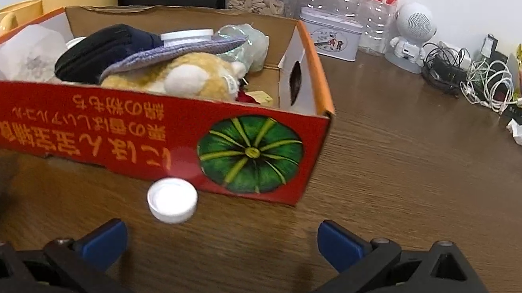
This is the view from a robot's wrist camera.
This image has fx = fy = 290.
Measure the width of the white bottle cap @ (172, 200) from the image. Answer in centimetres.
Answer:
3.1 centimetres
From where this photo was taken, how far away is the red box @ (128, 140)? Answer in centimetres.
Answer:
17.2 centimetres
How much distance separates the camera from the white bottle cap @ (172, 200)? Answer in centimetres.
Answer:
17.3 centimetres
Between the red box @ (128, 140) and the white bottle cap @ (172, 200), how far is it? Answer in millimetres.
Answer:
45 millimetres
